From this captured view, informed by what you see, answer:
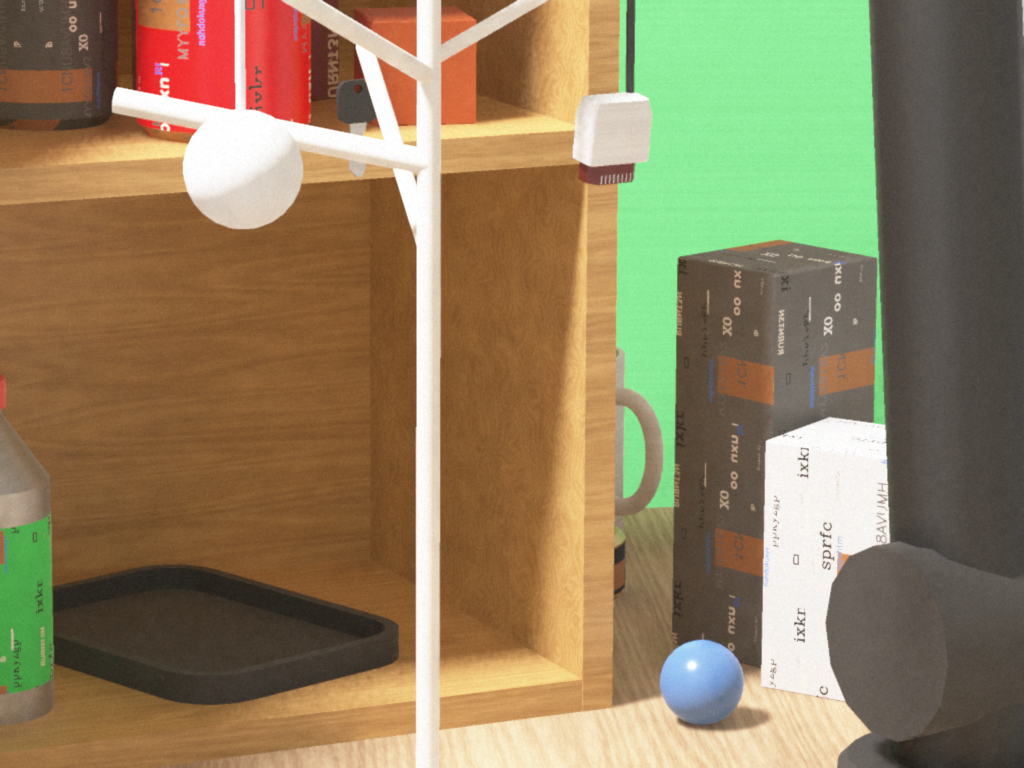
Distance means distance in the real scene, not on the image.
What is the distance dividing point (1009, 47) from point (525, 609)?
0.44 meters

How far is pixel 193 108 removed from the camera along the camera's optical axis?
1710mm

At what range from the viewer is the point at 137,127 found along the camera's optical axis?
202.8cm

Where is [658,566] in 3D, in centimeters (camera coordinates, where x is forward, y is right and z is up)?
(236.0, 7.9, -9.9)

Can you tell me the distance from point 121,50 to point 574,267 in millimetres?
287

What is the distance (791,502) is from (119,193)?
14.90 inches

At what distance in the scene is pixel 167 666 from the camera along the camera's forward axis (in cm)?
205.2

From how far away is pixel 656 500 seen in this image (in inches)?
104.87

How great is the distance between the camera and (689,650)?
2.06 m

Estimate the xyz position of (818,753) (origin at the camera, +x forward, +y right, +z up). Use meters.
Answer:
(2.025, 0.142, -0.171)

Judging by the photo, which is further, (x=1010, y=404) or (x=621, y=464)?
(x=621, y=464)

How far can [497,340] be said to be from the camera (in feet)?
7.02

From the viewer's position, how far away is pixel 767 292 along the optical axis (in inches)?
83.63

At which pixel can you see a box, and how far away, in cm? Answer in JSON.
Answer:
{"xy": [749, 389], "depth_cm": 214.3}

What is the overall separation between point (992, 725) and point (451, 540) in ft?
1.38

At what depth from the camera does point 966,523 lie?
185.4 cm

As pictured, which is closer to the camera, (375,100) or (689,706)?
(375,100)

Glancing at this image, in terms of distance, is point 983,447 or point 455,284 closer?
point 983,447
